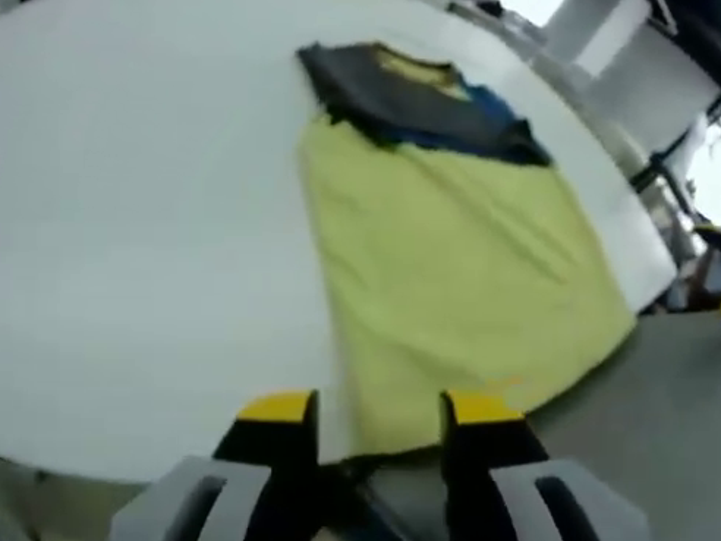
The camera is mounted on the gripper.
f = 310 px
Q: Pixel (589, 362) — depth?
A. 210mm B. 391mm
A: A
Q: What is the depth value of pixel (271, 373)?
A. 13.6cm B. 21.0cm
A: A
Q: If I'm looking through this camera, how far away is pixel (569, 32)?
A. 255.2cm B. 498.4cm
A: A
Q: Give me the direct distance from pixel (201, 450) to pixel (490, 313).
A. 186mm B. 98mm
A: A
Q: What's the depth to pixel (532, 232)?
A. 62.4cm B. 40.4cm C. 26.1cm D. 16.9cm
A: C
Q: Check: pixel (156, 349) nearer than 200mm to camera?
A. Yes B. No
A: A
